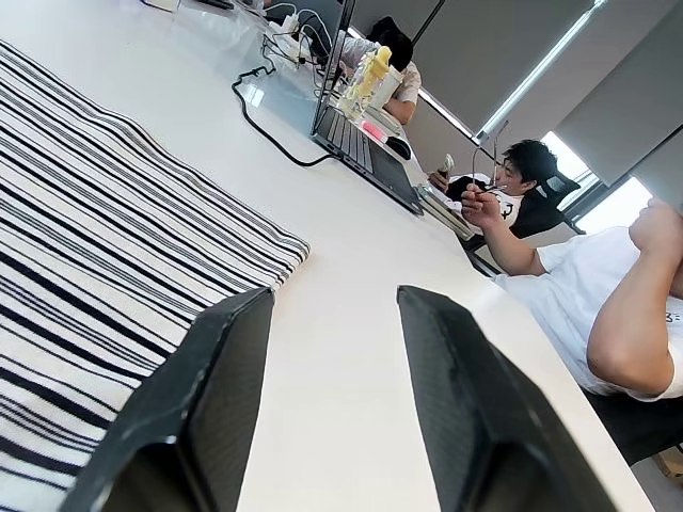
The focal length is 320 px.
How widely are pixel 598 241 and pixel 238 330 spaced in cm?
95.0

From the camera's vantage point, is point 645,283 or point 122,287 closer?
point 122,287

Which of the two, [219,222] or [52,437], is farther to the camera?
[219,222]

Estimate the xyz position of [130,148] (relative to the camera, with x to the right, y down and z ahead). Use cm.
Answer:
(-14.7, -8.9, 22.8)

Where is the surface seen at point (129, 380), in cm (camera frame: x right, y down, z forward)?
(-8.4, 4.2, 12.9)

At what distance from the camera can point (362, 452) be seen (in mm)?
174

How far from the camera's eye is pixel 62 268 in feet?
0.468

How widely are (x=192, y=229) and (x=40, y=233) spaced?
78 mm

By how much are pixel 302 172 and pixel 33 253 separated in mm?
288

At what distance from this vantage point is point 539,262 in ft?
2.819

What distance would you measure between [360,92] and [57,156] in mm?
702

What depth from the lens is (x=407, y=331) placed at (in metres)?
0.091

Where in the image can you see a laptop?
[362,149]

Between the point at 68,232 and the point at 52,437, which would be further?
the point at 68,232

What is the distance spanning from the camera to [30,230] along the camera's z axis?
5.70 inches

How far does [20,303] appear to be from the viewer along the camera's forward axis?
0.123 metres

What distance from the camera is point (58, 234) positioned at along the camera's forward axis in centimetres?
15.3

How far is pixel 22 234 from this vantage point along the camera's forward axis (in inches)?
5.58
